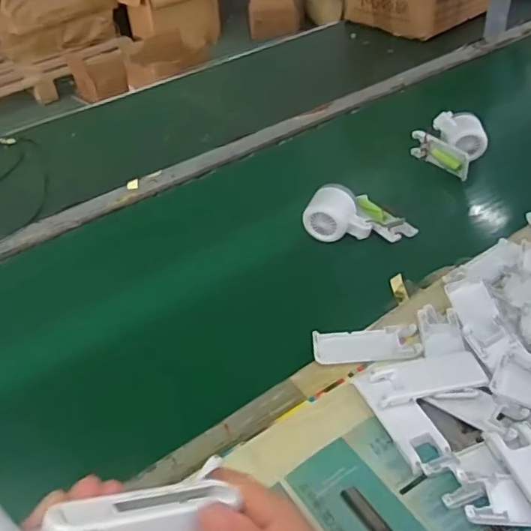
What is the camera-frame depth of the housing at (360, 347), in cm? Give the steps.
Edges: (312, 350), (420, 342)
True size parallel to the image plane ≈ 10.9 cm
Size in the image = √((420 - 312)² + (350 - 342)²) = 108 px
Focal length ≈ 570 px
Distance from the camera = focal length · true size / size in the image = 570 · 10.9 / 108 = 57.5 cm
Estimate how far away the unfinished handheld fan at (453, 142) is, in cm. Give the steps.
Edges: (413, 131), (474, 160)
True size parallel to the image plane ≈ 9.9 cm
Size in the image = √((474 - 413)² + (160 - 131)²) = 68 px
Distance from the camera = focal length · true size / size in the image = 570 · 9.9 / 68 = 83.0 cm
